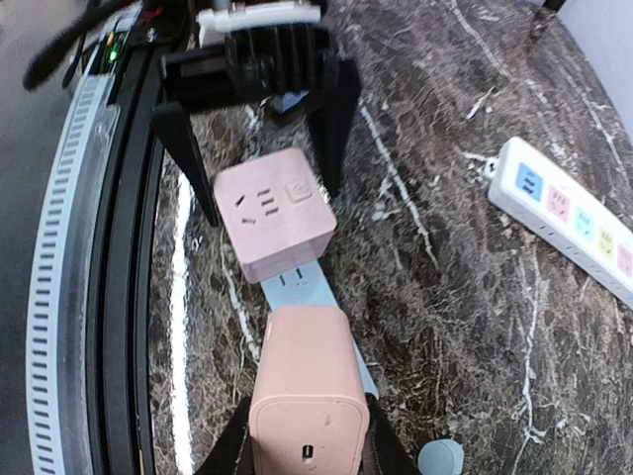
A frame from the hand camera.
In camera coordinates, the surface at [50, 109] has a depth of 297 mm.
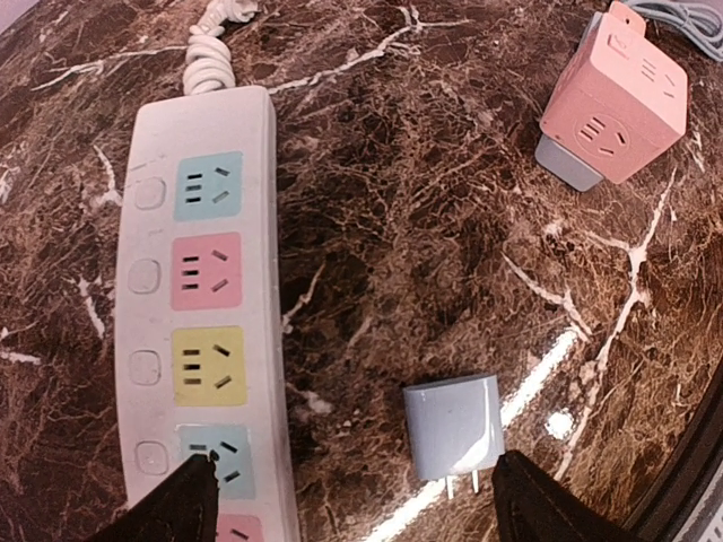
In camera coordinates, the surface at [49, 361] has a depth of 180 mm.
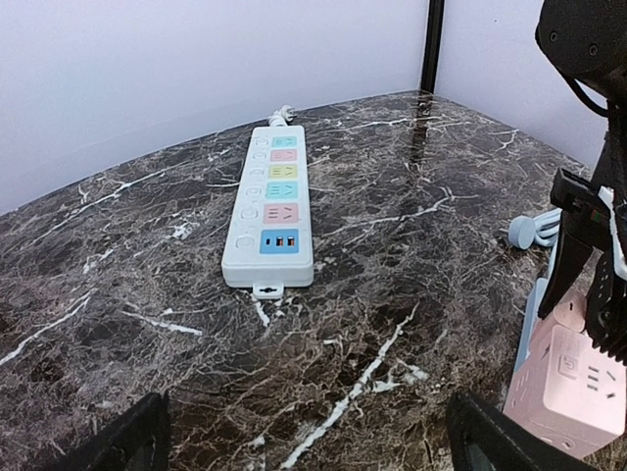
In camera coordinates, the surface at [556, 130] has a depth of 595 mm.
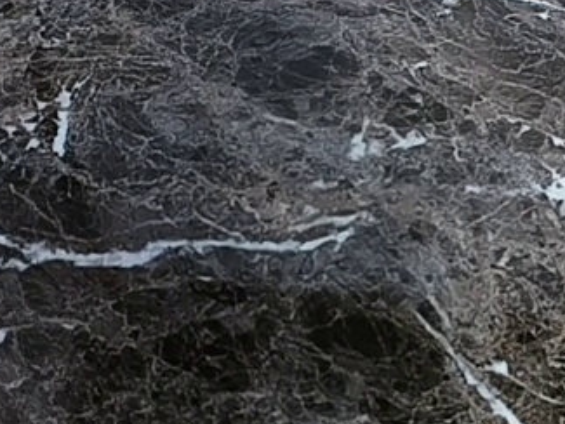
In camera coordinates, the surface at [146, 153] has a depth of 280 mm.
